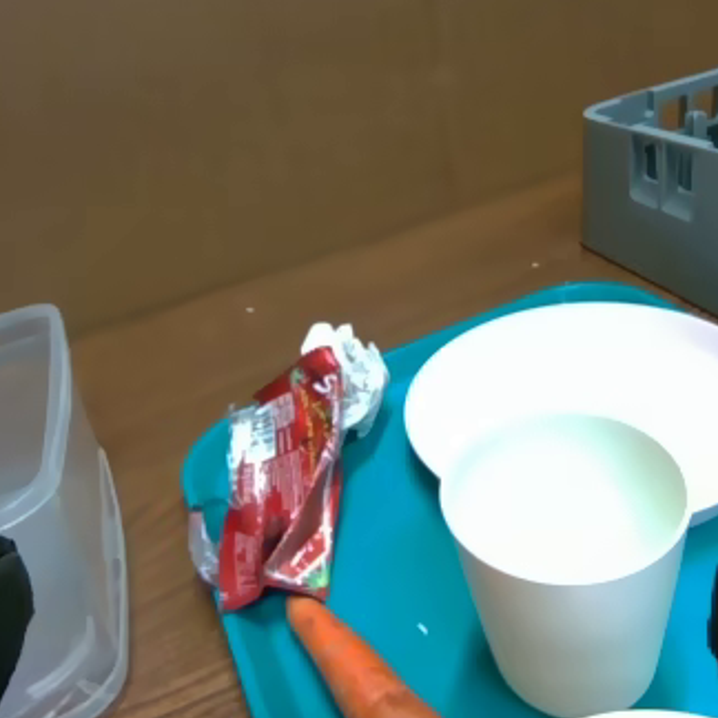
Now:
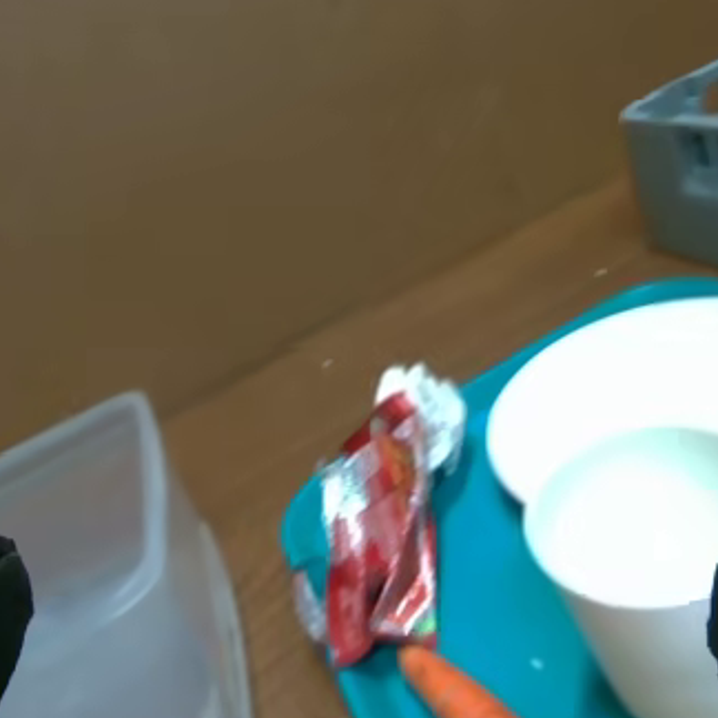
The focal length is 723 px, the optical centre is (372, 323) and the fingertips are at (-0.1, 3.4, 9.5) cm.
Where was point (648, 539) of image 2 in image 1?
[554, 521]
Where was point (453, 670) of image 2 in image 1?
[339, 625]
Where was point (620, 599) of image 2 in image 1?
[524, 574]
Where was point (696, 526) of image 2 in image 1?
[600, 516]
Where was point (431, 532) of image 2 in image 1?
[335, 490]
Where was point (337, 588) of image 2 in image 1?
[234, 532]
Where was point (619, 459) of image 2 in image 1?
[539, 441]
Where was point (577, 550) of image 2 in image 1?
[486, 522]
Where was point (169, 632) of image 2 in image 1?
[54, 554]
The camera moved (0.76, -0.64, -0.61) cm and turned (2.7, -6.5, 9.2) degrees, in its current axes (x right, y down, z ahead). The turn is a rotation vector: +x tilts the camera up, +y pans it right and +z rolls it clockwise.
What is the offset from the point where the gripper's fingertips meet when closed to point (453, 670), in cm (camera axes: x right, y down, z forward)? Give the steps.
Match in image 1: (339, 625)
Lens distortion: small
Without the rotation = (339, 625) rotated by (-2.7, 6.5, -9.2) degrees = (474, 662)
Disparity in x = 474 − 453 = 21 px
Pixels from centre = 474 − 372 = 102 px
Depth = (focal length × move right − pixels from centre × move ahead) / disparity = (723 × 0.76 − 102 × (-0.61)) / 21 = (549.48 − (-62.22)) / 21 = 611.7 / 21 = 29.1 cm
Right of the camera = (x − centre x) × depth / focal length = (453 − 372) × 29.1 / 723 = 3.3 cm
Down from the camera = (y − centre y) × depth / focal length = (670 − 323) × 29.1 / 723 = 14.0 cm
Offset = (right, down, depth) − fingertips = (3.3, 14.0, 29.1) − (-0.1, 3.4, 9.5) = (3.4, 10.6, 19.6) cm
Between the fingers? no
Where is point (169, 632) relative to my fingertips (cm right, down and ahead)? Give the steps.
Match in image 1: (54, 554)
Lens distortion: small, but there's too little parallax to triangulate reliably
Depth ≈ 27.1 cm
Right of the camera = (x − centre x) × depth / focal length = (169 − 372) × 27.1 / 723 = -7.6 cm
Down from the camera = (y − centre y) × depth / focal length = (632 − 323) × 27.1 / 723 = 11.6 cm
Offset = (right, down, depth) − fingertips = (-7.6, 11.6, 27.1) − (-0.1, 3.4, 9.5) = (-7.5, 8.2, 17.6) cm
Between the fingers? no
